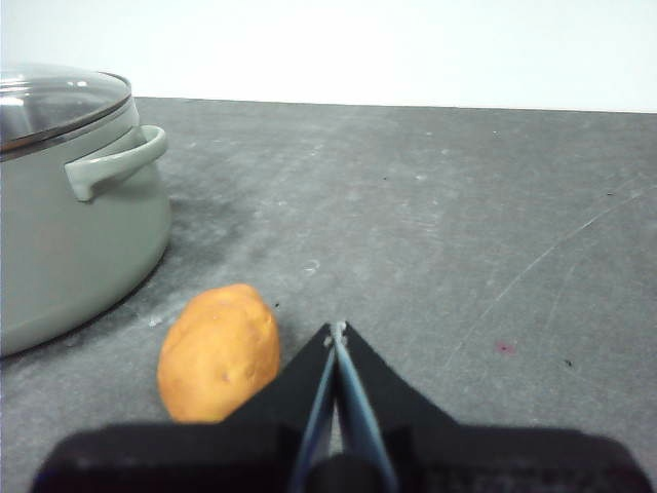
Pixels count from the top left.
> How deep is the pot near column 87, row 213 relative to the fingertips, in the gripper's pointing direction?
Around 6.3 in to go.
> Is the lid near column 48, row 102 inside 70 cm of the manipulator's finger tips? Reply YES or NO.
YES.
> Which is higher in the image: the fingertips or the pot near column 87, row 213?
The pot near column 87, row 213 is higher in the image.
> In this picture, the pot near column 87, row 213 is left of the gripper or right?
Left, no doubt.
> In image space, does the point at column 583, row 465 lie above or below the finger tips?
The point at column 583, row 465 appears below the finger tips in the photo.
